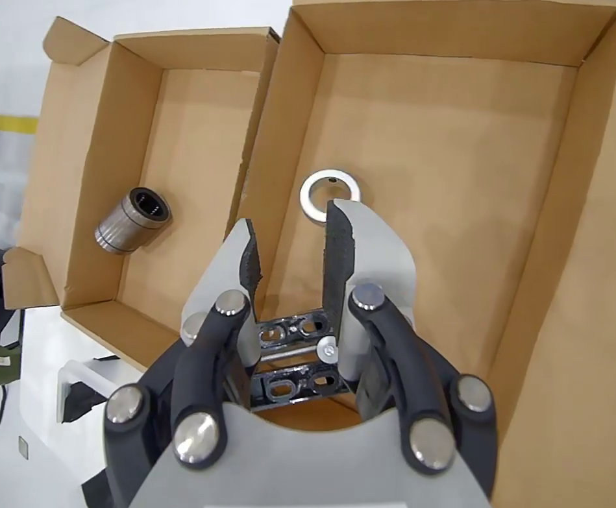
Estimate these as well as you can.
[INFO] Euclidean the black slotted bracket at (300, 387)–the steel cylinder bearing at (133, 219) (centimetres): 24.2
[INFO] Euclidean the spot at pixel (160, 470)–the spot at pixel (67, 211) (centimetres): 42.5
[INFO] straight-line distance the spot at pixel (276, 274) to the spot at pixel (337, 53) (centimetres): 21.2
